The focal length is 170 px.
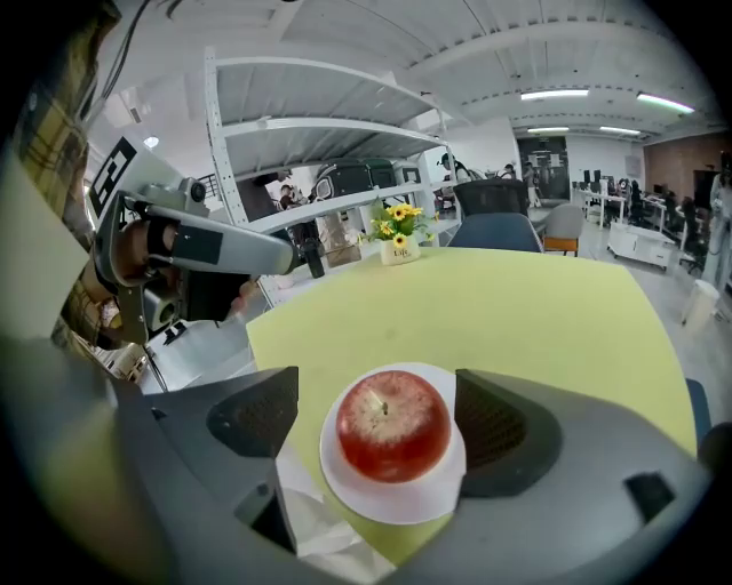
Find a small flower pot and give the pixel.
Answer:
(398, 249)

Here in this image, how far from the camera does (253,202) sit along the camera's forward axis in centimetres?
104.4

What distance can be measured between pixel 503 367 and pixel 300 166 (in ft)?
5.153

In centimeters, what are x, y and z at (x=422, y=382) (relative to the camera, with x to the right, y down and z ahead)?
(3.6, 6.5, 10.7)

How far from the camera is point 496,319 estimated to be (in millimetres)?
223

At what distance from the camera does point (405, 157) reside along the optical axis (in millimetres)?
1761

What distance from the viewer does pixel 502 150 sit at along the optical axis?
318.7 cm

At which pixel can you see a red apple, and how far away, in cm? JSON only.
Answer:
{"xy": [394, 425], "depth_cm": 8.1}

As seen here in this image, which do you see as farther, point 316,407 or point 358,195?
point 358,195

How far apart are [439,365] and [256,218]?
1.411 m

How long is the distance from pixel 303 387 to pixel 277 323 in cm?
22.0

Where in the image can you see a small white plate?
(396, 502)

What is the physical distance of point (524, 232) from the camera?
536 mm

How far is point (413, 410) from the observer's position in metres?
0.087

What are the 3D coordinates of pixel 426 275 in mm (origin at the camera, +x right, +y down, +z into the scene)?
(134, -29, 401)

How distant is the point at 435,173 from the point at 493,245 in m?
5.484

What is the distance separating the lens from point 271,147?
710mm

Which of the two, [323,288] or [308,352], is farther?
[323,288]

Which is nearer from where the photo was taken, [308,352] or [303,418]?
[303,418]

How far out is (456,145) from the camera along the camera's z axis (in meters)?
3.911
